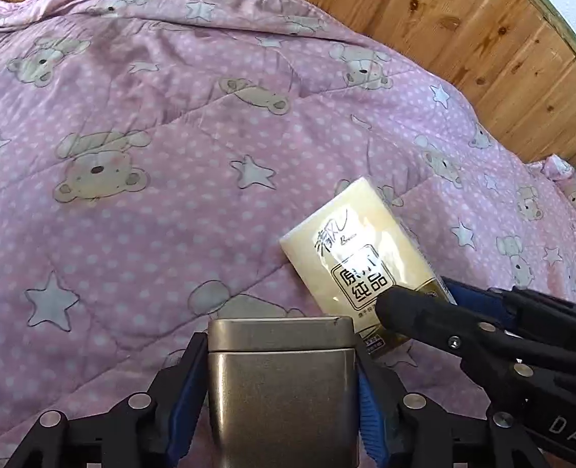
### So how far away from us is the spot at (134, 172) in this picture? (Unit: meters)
about 0.158 meters

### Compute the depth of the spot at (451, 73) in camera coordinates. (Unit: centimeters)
about 31.6 centimeters

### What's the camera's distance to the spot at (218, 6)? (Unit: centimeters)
about 23.1 centimeters

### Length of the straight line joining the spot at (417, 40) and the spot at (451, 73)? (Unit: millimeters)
about 67 millimeters

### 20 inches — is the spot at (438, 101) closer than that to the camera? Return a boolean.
true

